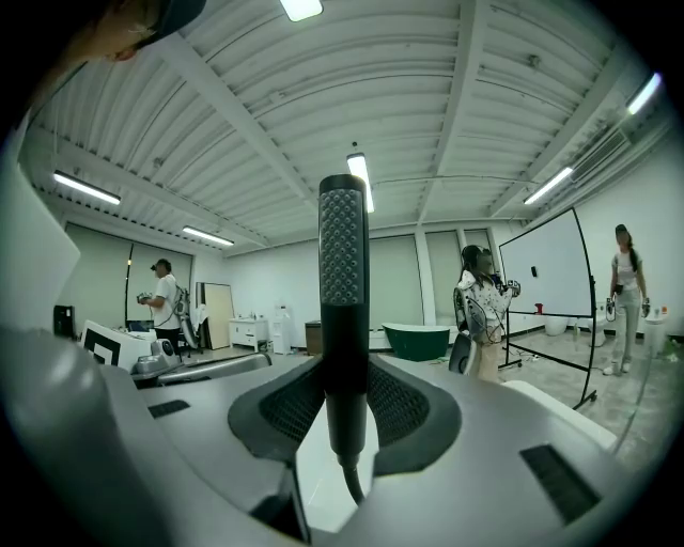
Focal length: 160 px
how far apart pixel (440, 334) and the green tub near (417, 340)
70.9 cm

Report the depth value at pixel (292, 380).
7.0 cm

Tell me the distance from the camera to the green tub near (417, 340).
425.7 cm

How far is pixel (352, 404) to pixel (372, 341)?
619.8 cm

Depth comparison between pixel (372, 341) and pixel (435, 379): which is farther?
pixel (372, 341)

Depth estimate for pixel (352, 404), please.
9.6 cm

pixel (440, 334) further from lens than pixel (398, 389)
yes

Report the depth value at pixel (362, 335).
9.5 cm

